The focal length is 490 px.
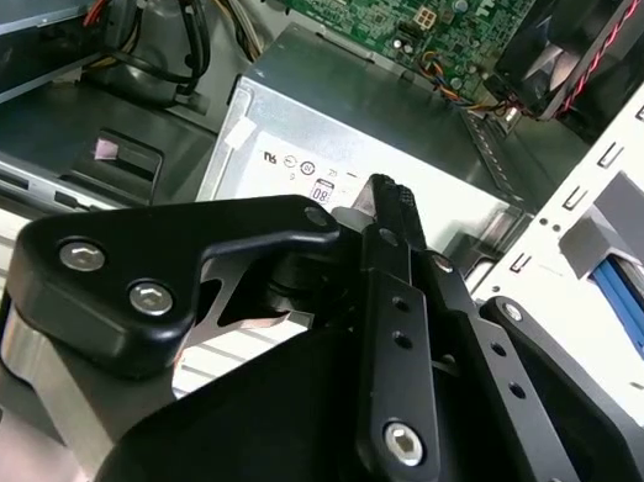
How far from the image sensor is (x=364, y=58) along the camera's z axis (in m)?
0.332

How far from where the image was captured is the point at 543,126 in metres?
0.262

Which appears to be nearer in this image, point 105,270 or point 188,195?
point 105,270

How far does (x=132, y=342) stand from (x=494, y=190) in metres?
0.195

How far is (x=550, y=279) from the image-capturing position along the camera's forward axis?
0.429m

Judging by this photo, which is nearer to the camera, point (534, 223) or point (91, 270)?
point (91, 270)

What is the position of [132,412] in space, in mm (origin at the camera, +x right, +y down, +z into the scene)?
(-25, 23, 67)

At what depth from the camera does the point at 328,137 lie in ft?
0.689

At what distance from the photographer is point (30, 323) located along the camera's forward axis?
0.073 meters

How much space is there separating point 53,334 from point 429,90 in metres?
0.322

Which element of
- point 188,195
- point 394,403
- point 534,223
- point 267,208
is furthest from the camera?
point 188,195

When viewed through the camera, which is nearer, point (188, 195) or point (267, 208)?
point (267, 208)

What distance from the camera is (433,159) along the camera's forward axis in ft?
0.730

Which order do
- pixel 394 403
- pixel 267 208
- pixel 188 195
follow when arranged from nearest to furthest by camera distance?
pixel 394 403 → pixel 267 208 → pixel 188 195

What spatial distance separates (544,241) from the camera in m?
0.211

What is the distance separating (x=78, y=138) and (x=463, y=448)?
280 millimetres

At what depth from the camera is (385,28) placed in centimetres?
31.4

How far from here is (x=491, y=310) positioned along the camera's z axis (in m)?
0.111

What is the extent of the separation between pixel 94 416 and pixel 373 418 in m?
0.037

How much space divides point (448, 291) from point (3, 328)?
83 millimetres

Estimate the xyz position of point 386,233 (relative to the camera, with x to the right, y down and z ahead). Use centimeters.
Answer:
(1.6, -0.2, 12.0)

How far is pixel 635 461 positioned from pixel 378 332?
0.153 ft

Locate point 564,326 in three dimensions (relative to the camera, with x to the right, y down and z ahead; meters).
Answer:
(0.233, 0.082, 0.456)
